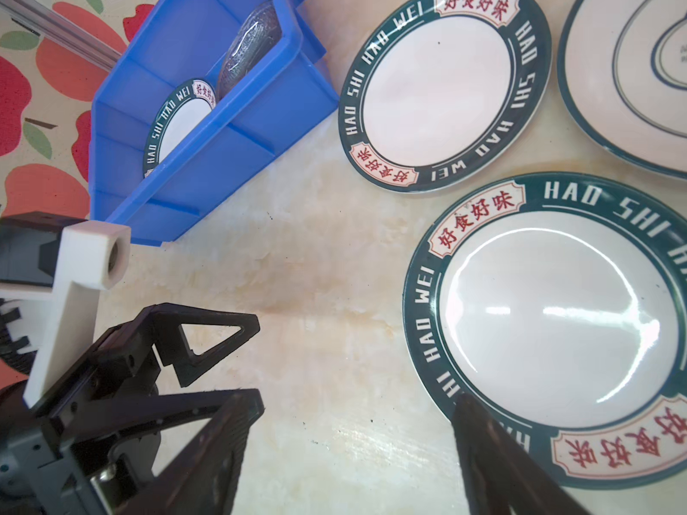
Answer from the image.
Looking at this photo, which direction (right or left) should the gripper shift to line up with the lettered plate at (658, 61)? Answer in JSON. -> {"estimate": "right"}
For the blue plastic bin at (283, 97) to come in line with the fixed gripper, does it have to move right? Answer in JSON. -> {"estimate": true}
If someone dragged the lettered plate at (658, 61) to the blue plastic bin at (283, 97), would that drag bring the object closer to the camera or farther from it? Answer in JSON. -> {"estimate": "farther"}
